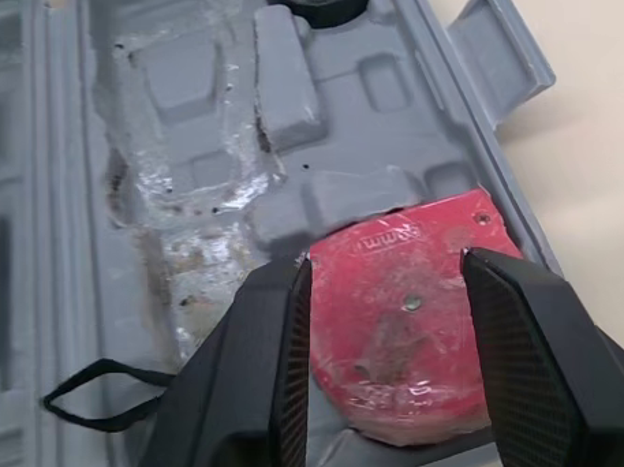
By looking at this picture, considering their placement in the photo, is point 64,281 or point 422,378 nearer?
point 422,378

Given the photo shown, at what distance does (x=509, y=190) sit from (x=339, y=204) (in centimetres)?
4.7

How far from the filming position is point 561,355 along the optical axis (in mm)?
63

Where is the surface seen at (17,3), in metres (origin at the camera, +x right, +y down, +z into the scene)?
(-0.109, -0.085, 0.201)

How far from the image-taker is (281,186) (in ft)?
0.544

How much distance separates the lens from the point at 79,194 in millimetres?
166

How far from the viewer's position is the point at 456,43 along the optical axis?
16.4 centimetres

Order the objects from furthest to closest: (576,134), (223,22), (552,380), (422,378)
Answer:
(223,22) → (576,134) → (422,378) → (552,380)

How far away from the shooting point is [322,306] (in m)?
0.136

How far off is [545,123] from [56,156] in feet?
0.520

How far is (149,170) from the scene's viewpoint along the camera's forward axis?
177 mm

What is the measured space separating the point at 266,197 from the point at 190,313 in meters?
0.040

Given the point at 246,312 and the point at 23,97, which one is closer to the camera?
the point at 246,312

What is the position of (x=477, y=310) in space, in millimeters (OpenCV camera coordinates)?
(28, 13, 91)

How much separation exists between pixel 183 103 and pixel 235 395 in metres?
0.144

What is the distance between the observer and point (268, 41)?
18.2cm

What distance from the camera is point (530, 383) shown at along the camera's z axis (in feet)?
0.221

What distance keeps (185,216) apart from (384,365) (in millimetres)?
78

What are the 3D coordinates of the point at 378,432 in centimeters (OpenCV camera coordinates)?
(1.5, 4.5, 12.2)

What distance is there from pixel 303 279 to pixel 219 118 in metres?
0.110

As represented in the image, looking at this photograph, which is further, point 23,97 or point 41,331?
point 23,97

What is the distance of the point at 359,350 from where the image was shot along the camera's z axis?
13.0 centimetres

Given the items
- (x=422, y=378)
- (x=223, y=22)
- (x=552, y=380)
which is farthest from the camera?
(x=223, y=22)
